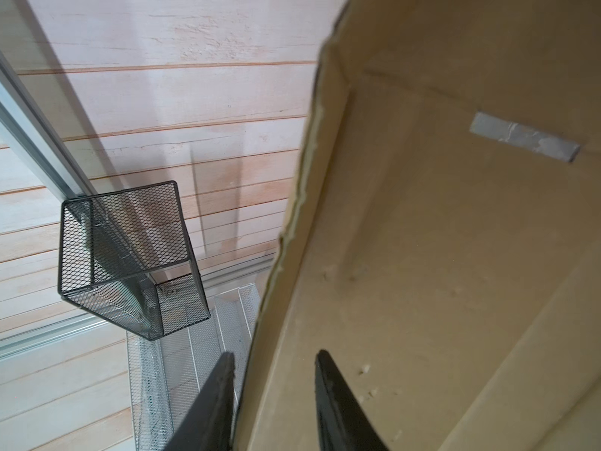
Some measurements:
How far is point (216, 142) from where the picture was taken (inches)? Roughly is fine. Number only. 14
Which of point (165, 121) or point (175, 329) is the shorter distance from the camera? point (165, 121)
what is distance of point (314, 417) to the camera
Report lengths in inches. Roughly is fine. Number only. 6
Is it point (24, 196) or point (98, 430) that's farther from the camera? point (98, 430)
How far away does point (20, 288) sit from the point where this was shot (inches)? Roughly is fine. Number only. 16
